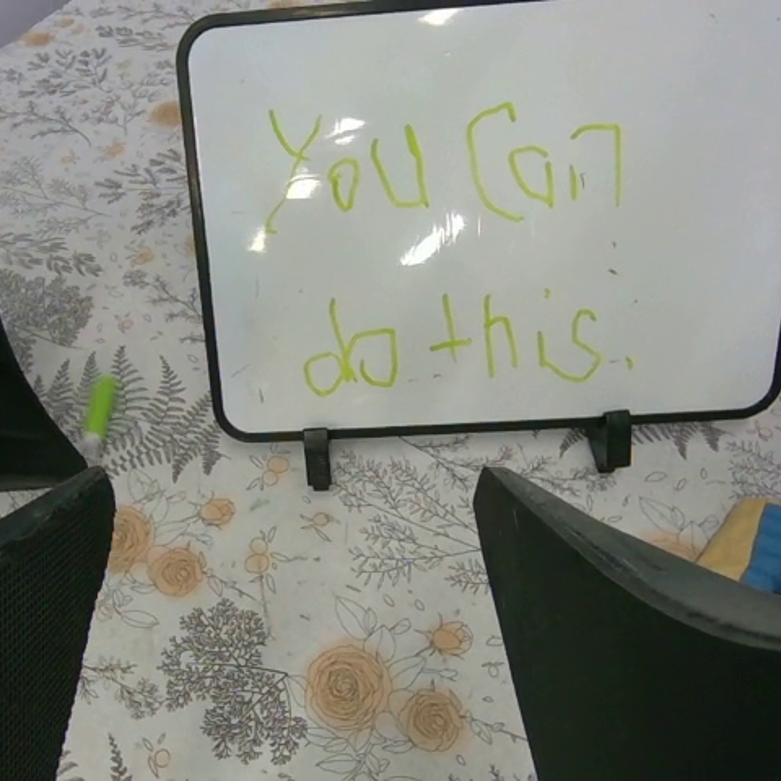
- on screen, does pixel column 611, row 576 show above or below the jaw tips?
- Pixel column 611, row 576 appears below the jaw tips in the picture.
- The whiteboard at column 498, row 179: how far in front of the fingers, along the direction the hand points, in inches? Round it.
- Depth-wise, along the approach, the whiteboard at column 498, row 179 lies in front of the fingers by 8 in.
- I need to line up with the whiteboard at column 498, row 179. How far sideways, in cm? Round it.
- The lateral shift required before the jaws line up with the whiteboard at column 498, row 179 is 10 cm right.
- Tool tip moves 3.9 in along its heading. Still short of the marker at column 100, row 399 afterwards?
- Yes
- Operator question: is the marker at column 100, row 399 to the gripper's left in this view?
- Yes
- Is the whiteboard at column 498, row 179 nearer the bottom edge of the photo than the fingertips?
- No.
